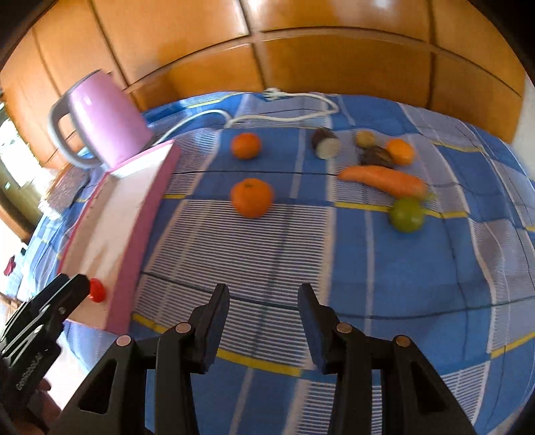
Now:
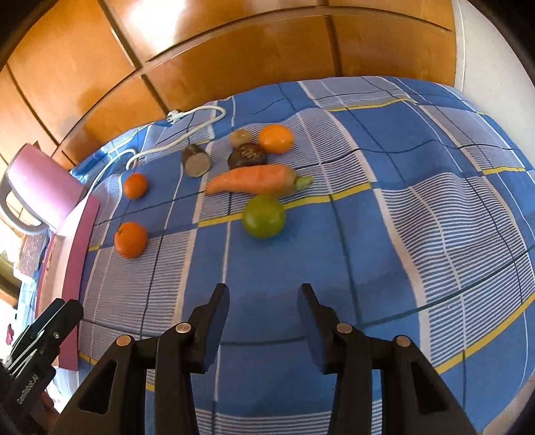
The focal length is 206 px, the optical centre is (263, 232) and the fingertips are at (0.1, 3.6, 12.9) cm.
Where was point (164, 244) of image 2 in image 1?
[293, 213]
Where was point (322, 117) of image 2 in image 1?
[428, 146]
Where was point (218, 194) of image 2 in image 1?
[351, 182]
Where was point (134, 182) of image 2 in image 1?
[248, 142]
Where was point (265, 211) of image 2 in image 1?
[413, 212]
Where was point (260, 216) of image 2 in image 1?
[409, 215]
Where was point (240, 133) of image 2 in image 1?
[368, 135]
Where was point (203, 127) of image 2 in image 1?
[321, 116]
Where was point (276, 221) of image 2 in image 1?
[417, 222]
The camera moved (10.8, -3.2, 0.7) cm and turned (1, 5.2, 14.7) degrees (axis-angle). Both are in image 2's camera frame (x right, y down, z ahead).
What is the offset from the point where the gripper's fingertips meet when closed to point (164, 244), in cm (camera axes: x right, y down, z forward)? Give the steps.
In image 1: (293, 213)
Lens distortion: too large to triangulate
Depth ≈ 19.1 cm
Right of the camera ≈ -10.1 cm
Down from the camera ≈ 1.2 cm
Offset = (right, down, depth) - fingertips = (-10.1, 1.2, 19.1) - (0.1, 3.6, 12.9) = (-10.2, -2.4, 6.2) cm
Is that point where the fingertips would close? no
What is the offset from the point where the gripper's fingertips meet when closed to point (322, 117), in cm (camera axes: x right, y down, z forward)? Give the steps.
In image 1: (428, 146)
Lens distortion: too large to triangulate
Depth ≈ 22.2 cm
Right of the camera ≈ 7.5 cm
Down from the camera ≈ -14.4 cm
Offset = (right, down, depth) - fingertips = (7.5, -14.4, 22.2) - (0.1, 3.6, 12.9) = (7.4, -18.0, 9.3) cm
Is that point where the fingertips would close? no
